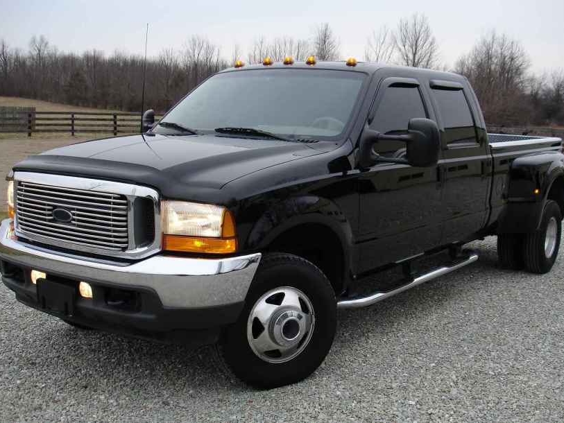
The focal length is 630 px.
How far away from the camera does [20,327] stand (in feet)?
14.6

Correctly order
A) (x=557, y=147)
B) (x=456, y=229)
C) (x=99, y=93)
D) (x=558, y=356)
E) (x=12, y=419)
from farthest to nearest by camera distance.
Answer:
(x=99, y=93)
(x=557, y=147)
(x=456, y=229)
(x=558, y=356)
(x=12, y=419)

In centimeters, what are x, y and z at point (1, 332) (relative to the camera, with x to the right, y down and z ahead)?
(-191, 83, 434)

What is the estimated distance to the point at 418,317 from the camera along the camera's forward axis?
4881 millimetres

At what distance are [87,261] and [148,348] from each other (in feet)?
3.75

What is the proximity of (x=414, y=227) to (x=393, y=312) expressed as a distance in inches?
34.1

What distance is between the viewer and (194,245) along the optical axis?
3051 millimetres

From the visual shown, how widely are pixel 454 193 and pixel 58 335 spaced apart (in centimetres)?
308

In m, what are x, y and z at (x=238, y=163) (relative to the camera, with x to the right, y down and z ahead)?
(-0.23, -0.25, 3.38)

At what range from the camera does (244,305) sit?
3213 mm

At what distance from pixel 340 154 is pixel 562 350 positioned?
2.05 meters

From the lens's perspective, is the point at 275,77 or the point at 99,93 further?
the point at 99,93

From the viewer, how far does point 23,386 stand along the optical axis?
3.51m

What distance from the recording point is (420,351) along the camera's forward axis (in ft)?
13.6

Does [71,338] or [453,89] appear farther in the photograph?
[453,89]

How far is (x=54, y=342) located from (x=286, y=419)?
1.85 meters

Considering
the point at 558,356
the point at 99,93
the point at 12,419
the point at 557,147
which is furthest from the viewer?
the point at 99,93

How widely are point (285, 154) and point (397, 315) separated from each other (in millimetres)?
1946

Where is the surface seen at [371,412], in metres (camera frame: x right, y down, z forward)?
(0.46, 1.04, 3.26)

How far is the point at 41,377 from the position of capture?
3.63m

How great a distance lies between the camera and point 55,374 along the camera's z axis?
12.1 feet

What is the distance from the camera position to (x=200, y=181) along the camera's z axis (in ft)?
10.2

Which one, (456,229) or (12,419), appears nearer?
(12,419)
